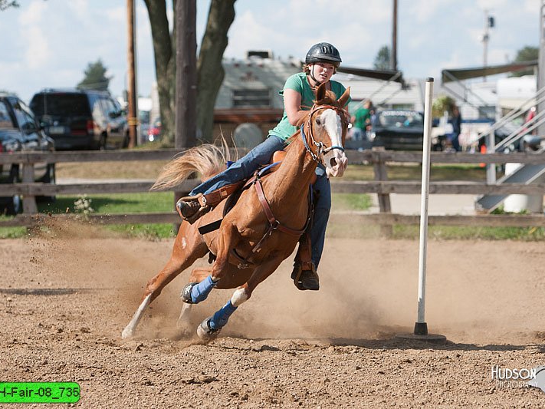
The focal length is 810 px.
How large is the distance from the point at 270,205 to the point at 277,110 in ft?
76.9

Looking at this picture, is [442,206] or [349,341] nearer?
[349,341]

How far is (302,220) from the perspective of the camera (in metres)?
5.95

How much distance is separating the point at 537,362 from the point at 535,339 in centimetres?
114

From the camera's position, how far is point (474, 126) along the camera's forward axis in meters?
43.3

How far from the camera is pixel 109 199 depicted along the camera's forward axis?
1709 centimetres

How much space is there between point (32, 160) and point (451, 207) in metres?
8.42

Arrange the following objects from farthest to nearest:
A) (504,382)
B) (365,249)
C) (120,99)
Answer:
(120,99), (365,249), (504,382)

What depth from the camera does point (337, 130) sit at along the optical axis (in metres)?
5.31

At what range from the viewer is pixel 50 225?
26.4 ft

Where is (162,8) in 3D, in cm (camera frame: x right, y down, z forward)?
(-304, -540, 2238)

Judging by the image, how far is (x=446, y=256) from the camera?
11.0 meters

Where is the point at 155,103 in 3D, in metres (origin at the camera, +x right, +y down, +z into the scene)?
(-5.66, -4.88, 39.23)

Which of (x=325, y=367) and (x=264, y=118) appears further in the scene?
(x=264, y=118)

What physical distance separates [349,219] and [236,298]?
6600mm

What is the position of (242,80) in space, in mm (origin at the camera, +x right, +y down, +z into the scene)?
(-1114, -4626, 30268)

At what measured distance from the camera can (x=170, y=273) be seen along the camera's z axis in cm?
679

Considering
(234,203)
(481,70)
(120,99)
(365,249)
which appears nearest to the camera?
(234,203)

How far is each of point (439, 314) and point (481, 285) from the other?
1630 mm

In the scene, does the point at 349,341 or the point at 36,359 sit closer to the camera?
the point at 36,359

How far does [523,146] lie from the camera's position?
77.4 feet

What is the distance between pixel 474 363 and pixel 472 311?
249cm

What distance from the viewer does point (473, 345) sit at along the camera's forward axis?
639cm
